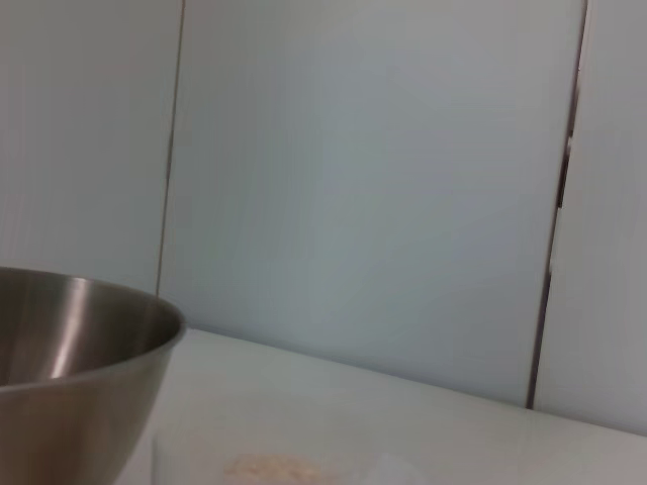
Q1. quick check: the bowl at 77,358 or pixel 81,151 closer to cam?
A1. the bowl at 77,358

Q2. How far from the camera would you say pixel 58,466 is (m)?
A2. 0.205 m

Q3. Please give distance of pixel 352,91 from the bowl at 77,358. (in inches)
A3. 14.4 in

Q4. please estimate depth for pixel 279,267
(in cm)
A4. 63.3 cm

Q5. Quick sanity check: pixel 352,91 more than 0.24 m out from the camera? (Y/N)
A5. Y

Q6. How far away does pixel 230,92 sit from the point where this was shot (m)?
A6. 0.651 m

